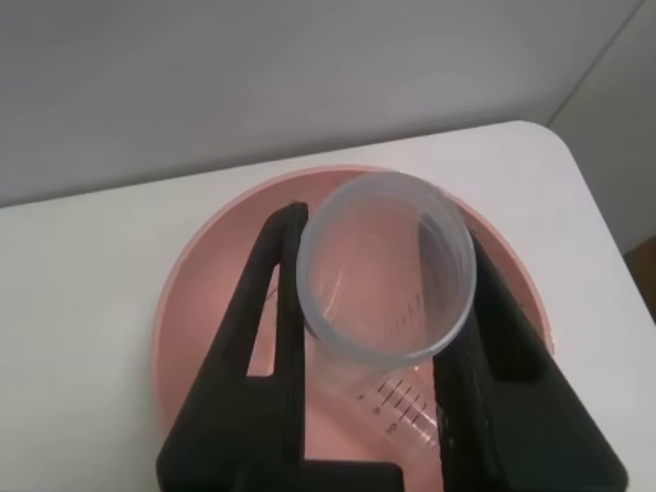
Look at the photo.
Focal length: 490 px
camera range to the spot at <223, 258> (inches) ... 8
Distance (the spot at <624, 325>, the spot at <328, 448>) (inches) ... 7
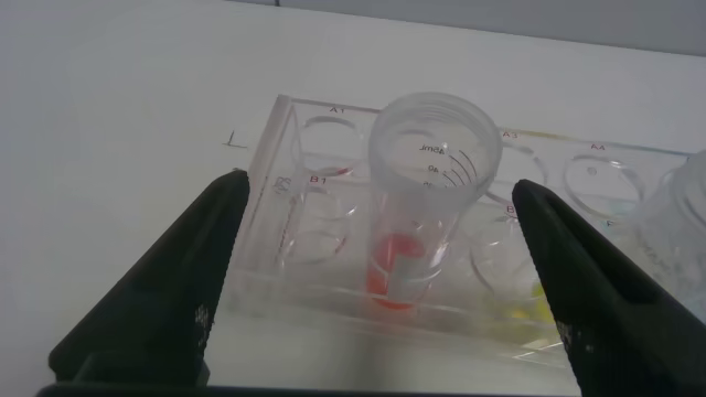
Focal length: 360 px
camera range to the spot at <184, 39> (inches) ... 11
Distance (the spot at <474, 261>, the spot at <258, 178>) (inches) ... 5
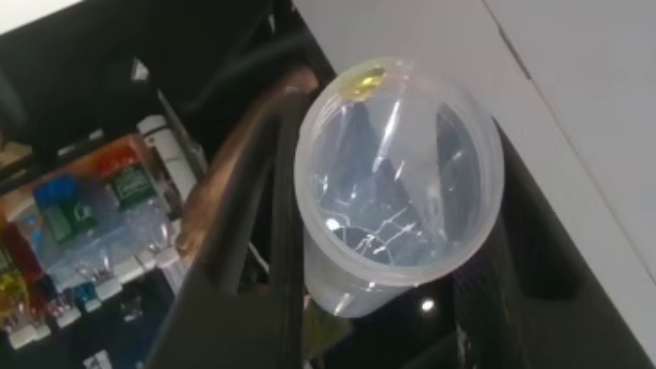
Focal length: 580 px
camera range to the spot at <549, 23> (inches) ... 15
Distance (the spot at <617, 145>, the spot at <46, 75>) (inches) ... 28
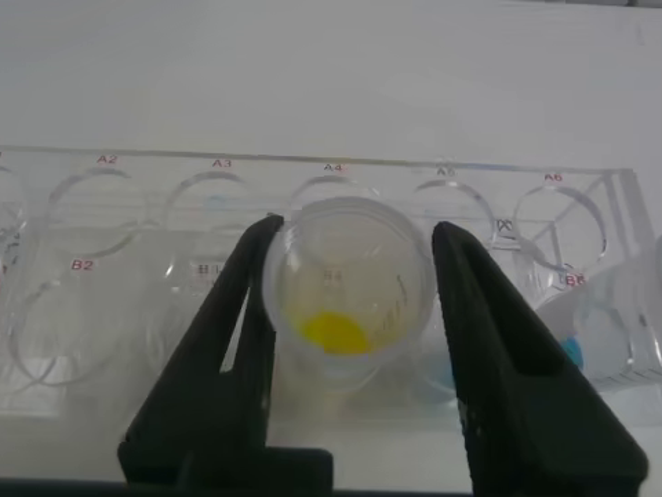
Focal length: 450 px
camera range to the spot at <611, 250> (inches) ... 9
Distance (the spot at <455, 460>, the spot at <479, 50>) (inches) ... 9
